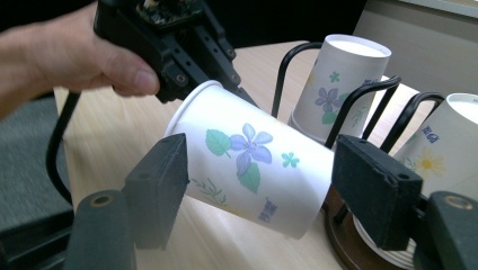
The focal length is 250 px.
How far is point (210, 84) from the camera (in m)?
0.138
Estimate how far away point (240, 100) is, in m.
0.141
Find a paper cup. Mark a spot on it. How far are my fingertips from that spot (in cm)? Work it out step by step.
Where the fingertips would meet: pixel (257, 148), depth ≈ 11.2 cm
Paper cup: pixel (259, 167), depth ≈ 12.0 cm
Forward = object depth - fingertip depth = 12.0 - 11.2 = 0.8 cm
Right of the fingertips ≈ 0.2 cm
Down from the fingertips ≈ 0.9 cm
Distance = √(forward² + right² + down²) = √(0.8² + 0.2² + 0.9²) = 1.2 cm
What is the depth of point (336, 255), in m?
0.208
